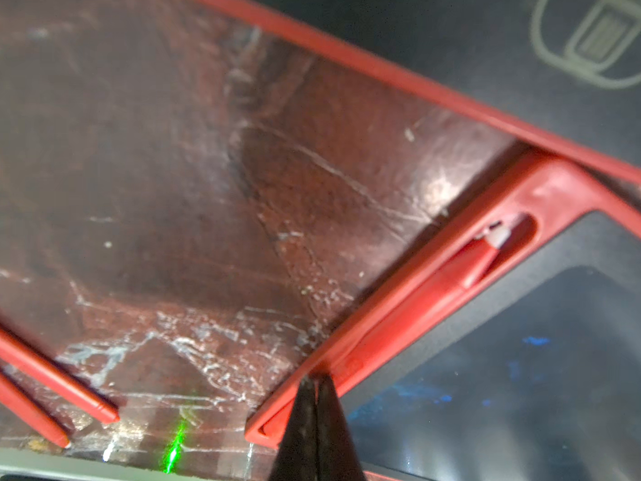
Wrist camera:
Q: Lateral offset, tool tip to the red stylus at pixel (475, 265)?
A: Right 0.034 m.
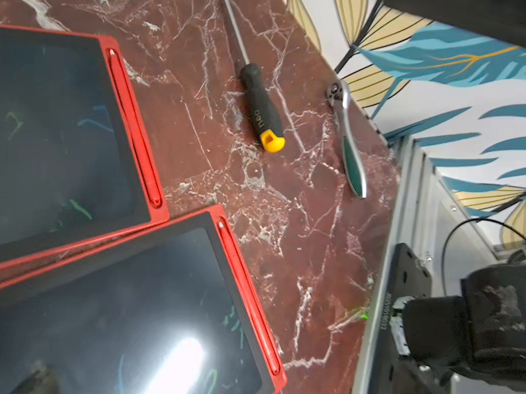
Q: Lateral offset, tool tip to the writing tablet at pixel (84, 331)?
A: Left 0.081 m.
